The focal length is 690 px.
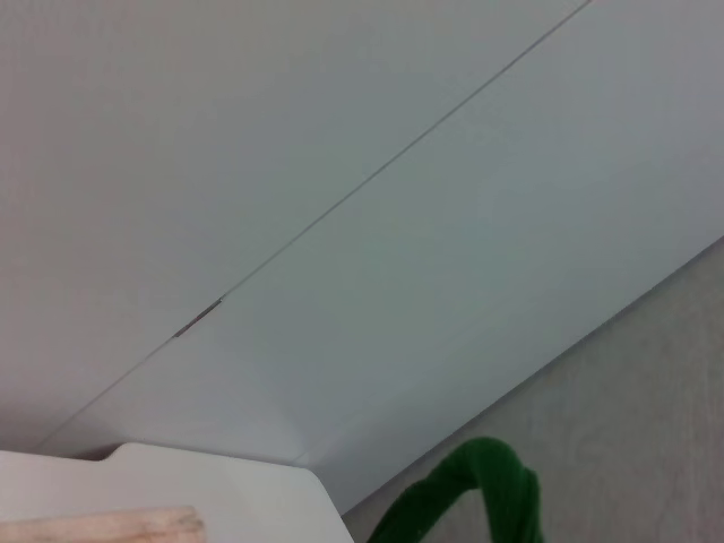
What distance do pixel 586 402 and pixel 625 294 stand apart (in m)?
0.224

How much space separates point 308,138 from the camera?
42.7 cm

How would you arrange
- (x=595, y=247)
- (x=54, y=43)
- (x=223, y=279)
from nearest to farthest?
(x=54, y=43) < (x=223, y=279) < (x=595, y=247)

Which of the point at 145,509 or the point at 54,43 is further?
the point at 145,509

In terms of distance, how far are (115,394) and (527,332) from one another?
538 millimetres

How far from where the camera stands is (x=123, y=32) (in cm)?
31.9

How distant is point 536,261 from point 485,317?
0.285 feet

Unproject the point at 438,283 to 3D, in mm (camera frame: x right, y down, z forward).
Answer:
(80, 9, 659)

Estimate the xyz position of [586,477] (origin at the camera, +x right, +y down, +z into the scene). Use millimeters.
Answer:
(362, 318, 1086)

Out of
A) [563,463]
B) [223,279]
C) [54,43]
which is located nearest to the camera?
[54,43]

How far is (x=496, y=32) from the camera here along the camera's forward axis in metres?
0.441

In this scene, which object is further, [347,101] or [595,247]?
[595,247]

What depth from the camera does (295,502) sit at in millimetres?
778

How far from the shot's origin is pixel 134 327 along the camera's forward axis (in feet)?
1.570

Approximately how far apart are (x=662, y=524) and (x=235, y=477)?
0.687 m

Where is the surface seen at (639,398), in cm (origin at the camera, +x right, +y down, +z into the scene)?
(44.0, 19.2, 107.4)

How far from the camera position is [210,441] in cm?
66.3

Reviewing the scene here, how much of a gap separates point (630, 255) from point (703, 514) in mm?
432

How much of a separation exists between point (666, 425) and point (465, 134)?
748mm

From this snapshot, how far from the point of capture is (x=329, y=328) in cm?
61.7

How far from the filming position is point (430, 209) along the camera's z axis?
1.828ft

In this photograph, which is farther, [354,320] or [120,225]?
[354,320]

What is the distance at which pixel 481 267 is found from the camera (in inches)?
26.79
